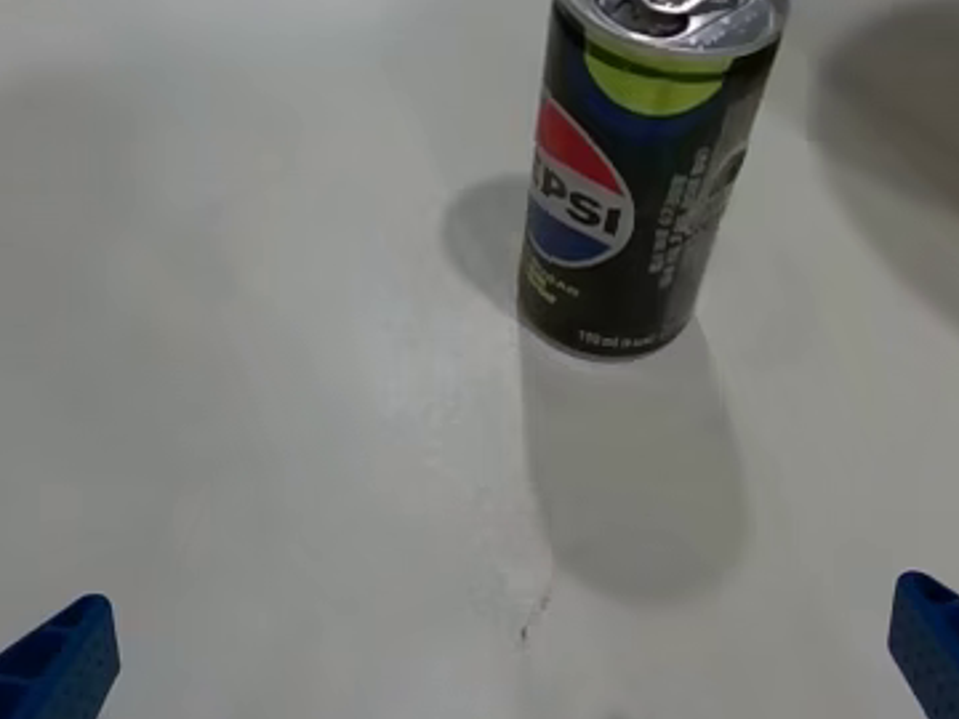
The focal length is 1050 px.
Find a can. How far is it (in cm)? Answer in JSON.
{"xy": [656, 73], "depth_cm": 21.6}
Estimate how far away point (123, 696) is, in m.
0.216
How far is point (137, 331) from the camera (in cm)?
27.9
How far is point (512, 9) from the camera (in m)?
0.396
